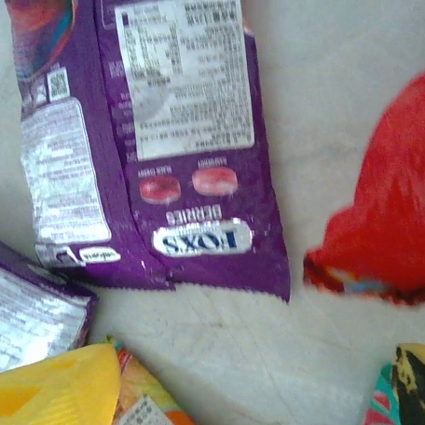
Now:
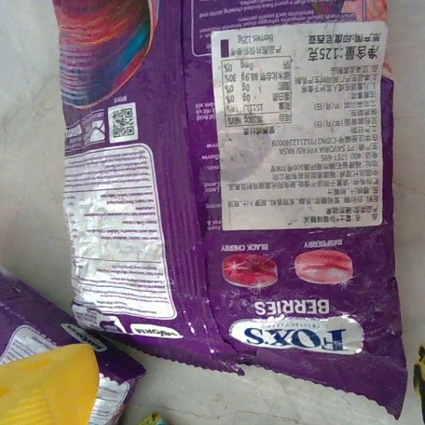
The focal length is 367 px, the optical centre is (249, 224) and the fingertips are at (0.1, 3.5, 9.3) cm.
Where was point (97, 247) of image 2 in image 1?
[47, 188]
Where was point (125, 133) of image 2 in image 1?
[60, 92]
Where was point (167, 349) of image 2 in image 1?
[114, 276]
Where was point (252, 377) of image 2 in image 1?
[183, 292]
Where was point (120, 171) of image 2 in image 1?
[59, 123]
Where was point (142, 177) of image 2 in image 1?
[75, 125]
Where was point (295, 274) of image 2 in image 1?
[194, 189]
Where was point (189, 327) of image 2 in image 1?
[122, 245]
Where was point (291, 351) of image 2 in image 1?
[203, 259]
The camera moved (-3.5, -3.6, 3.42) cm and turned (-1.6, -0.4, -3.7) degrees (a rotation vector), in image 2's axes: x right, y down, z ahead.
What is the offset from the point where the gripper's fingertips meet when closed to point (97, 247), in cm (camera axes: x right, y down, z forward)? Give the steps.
In image 1: (47, 188)
Lens distortion: small
Without the rotation = (47, 188) rotated by (1.6, 0.4, 3.7) degrees = (53, 165)
Shift in y = 165 - 247 = -82 px
Pixels from centre = 165 - 224 = -59 px
Depth = (focal length · move down - pixels from centre · move ahead) / shift = (367 · (-3.6) - (-59) · 3.42) / (-82) = (-1321.2 - (-201.78)) / (-82) = -1119.42 / (-82) = 13.7 cm
Right of the camera = (x - centre x) · depth / focal length = (97 - 249) · 13.7 / 367 = -5.7 cm
Down from the camera = (y - centre y) · depth / focal length = (247 - 224) · 13.7 / 367 = 0.9 cm
From the fingertips = (right, down, depth) - fingertips = (-5.7, 0.9, 13.7) - (0.1, 3.5, 9.3) = (-5.8, -2.6, 4.4) cm
Between the fingers? no
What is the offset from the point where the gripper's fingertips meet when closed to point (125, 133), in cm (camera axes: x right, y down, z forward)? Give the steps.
In image 1: (60, 92)
Lens distortion: small
Without the rotation = (60, 92) rotated by (1.6, 0.4, 3.7) degrees = (70, 69)
Shift in y = 69 - 133 = -64 px
Pixels from centre = 69 - 224 = -155 px
Depth = (focal length · move down - pixels from centre · move ahead) / shift = (367 · (-3.6) - (-155) · 3.42) / (-64) = (-1321.2 - (-530.1)) / (-64) = -791.1 / (-64) = 12.4 cm
Right of the camera = (x - centre x) · depth / focal length = (125 - 249) · 12.4 / 367 = -4.2 cm
Down from the camera = (y - centre y) · depth / focal length = (133 - 224) · 12.4 / 367 = -3.1 cm
From the fingertips = (right, down, depth) - fingertips = (-4.2, -3.1, 12.4) - (0.1, 3.5, 9.3) = (-4.3, -6.6, 3.1) cm
Between the fingers? no
